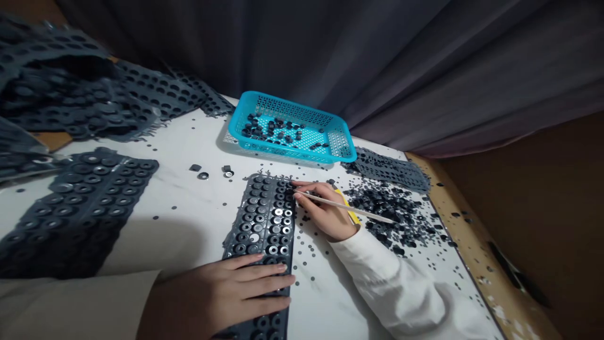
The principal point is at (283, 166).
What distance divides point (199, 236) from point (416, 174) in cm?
60.7

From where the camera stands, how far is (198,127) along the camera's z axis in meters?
0.31

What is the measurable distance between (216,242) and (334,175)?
291 millimetres

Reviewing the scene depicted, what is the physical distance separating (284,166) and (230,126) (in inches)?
5.86

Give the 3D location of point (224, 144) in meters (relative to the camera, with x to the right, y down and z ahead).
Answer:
(-0.122, -0.061, 0.305)

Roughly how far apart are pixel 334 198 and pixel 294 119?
1.012 feet

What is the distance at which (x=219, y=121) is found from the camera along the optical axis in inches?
13.14

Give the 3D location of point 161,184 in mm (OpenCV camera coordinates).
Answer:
(-189, 35, 227)

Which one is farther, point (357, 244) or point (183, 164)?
point (183, 164)

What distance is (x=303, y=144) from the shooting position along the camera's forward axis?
38.7cm

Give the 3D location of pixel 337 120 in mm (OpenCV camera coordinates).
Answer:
(150, -176, 416)

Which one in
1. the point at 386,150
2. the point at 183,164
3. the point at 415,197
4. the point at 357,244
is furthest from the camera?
the point at 386,150

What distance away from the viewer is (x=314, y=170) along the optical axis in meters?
0.35

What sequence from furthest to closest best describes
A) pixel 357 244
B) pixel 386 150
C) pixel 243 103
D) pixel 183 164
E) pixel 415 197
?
1. pixel 386 150
2. pixel 415 197
3. pixel 243 103
4. pixel 183 164
5. pixel 357 244

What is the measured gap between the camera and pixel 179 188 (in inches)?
9.13

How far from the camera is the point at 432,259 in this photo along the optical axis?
0.32 metres

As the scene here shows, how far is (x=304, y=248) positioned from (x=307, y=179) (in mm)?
164

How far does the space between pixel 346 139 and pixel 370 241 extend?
0.941ft

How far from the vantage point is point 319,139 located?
0.42 m

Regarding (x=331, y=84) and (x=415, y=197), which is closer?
(x=331, y=84)

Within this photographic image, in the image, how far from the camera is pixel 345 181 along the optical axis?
1.191 feet

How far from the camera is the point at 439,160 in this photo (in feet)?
1.92
